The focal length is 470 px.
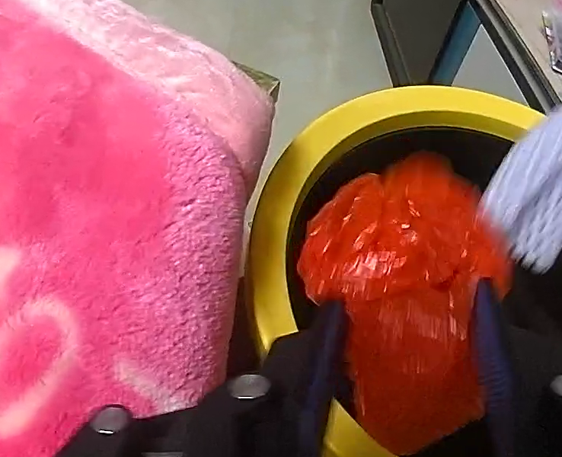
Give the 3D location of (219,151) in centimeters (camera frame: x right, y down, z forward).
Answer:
(-2.4, -2.9, 17.9)

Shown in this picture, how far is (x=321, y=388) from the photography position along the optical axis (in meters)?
0.09

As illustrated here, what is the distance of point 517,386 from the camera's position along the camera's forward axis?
7.5cm

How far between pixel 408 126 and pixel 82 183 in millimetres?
204

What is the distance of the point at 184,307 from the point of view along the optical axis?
0.15 m

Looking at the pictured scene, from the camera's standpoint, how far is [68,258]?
0.14 meters

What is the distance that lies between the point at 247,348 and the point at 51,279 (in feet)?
0.28

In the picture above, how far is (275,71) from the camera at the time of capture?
107.9 cm

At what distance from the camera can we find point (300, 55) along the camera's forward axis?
1.13 metres

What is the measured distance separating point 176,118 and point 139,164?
2.6 cm

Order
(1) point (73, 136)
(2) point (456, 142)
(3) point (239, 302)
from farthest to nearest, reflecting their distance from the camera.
1. (2) point (456, 142)
2. (3) point (239, 302)
3. (1) point (73, 136)

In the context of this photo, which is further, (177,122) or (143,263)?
(177,122)

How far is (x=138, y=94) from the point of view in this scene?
0.18 meters

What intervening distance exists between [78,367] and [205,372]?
0.136 feet

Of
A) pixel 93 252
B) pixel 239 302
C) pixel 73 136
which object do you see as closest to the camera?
pixel 93 252

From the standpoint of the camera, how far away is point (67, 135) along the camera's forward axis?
0.553 ft

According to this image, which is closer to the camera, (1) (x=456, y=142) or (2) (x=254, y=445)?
(2) (x=254, y=445)

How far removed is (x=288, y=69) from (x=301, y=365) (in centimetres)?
107.6

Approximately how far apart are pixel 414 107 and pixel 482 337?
213 mm

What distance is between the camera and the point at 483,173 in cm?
31.3

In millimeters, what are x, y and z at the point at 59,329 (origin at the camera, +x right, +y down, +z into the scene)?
(-69, 31, 130)

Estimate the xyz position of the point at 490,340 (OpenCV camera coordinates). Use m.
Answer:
(0.043, 0.025, 0.091)

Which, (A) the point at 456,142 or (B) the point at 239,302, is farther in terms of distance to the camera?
(A) the point at 456,142
